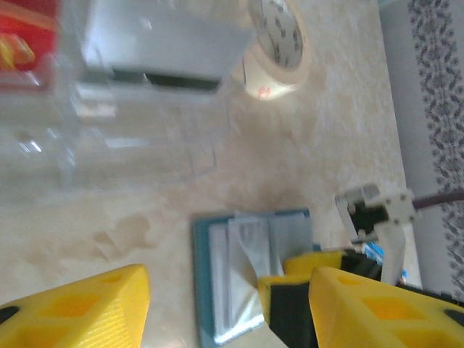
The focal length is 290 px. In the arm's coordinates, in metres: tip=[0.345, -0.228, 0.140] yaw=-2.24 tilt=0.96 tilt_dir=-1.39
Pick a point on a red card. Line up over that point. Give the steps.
Red card: at (25, 37)
Where the gripper would land: (98, 258)
Error right in the picture ~ -0.061 m
Error up in the picture ~ 0.090 m
Picture right, in the arm's axes = (cos(yaw), sin(yaw)) = (cos(-2.24), sin(-2.24)) = (-0.620, -0.784)
Picture up, in the arm's axes = (-sin(yaw), cos(yaw)) = (0.784, -0.620)
Move = error right * picture right + error up * picture up = -0.061 * (-0.620, -0.784) + 0.090 * (0.784, -0.620) = (0.108, -0.008) m
Goal = tip + move = (0.345, -0.228) + (0.108, -0.008) = (0.453, -0.236) m
Distance to move = sqrt(0.108**2 + (-0.008)**2) = 0.108 m
Lined up already (within 0.02 m)? 0.108 >= 0.02, so no
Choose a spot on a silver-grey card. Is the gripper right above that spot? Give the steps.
Silver-grey card: at (160, 40)
Where the gripper would land: (98, 258)
Error right in the picture ~ -0.010 m, after correcting for the viewing angle (in raw pixels, the point is right of the landing spot)
Error up in the picture ~ 0.108 m
Picture right, in the arm's axes = (cos(yaw), sin(yaw)) = (cos(-2.24), sin(-2.24)) = (-0.620, -0.784)
Picture up, in the arm's axes = (-sin(yaw), cos(yaw)) = (0.784, -0.620)
Move = error right * picture right + error up * picture up = -0.010 * (-0.620, -0.784) + 0.108 * (0.784, -0.620) = (0.091, -0.059) m
Goal = tip + move = (0.345, -0.228) + (0.091, -0.059) = (0.436, -0.287) m
Distance to move = sqrt(0.091**2 + (-0.059)**2) = 0.108 m
Lined up (within 0.02 m)? 0.108 >= 0.02, so no
